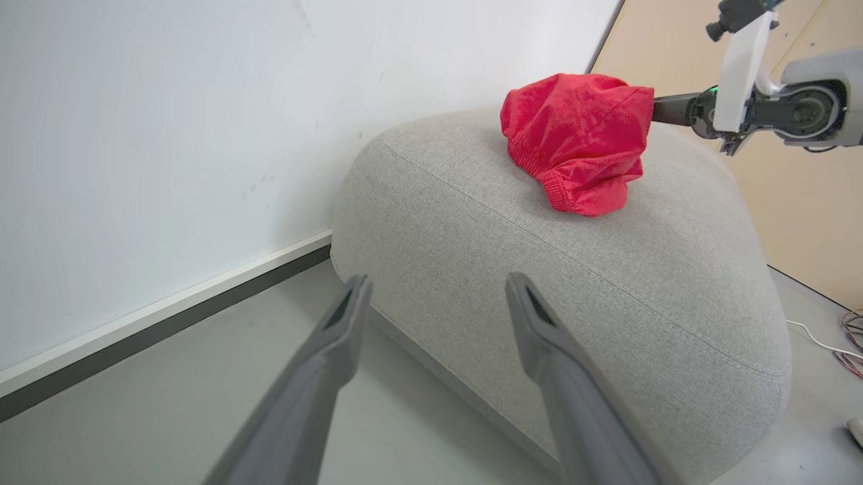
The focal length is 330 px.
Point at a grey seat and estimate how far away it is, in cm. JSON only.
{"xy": [607, 289], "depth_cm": 30.7}
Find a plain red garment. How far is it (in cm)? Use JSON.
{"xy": [580, 142], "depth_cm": 32.7}
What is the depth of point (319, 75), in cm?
44.2
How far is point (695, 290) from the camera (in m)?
0.304
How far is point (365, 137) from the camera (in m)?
0.578
